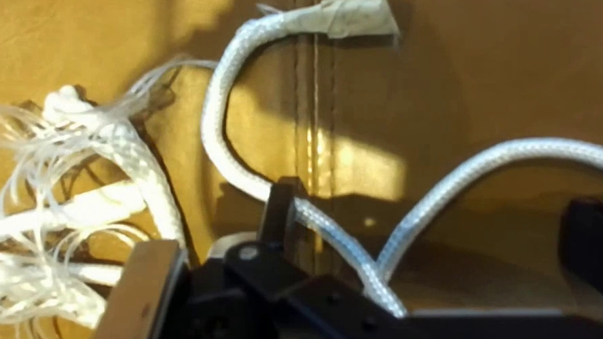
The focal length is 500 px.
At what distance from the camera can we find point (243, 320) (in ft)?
0.385

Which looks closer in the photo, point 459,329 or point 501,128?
point 459,329

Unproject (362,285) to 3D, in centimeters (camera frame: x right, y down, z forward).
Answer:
(1.9, 3.7, 15.8)

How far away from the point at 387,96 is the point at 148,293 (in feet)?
0.282

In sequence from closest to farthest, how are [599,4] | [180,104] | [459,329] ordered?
[459,329], [599,4], [180,104]

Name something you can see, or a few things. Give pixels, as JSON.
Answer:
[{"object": "thin white rope", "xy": [533, 150]}]

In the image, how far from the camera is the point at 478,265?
15.0cm

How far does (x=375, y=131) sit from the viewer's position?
150mm

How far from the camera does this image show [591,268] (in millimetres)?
138

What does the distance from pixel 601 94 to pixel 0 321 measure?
205 millimetres

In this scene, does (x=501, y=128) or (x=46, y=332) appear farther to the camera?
(x=46, y=332)

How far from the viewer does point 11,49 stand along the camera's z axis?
170mm

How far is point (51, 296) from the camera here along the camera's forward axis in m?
0.173

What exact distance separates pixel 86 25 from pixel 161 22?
0.083 feet

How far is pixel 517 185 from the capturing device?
14.3 centimetres

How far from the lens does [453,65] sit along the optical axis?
143 mm

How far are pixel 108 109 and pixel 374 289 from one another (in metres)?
0.101

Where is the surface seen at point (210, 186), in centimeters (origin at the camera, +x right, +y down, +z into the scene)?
(-2.9, 0.5, 16.4)
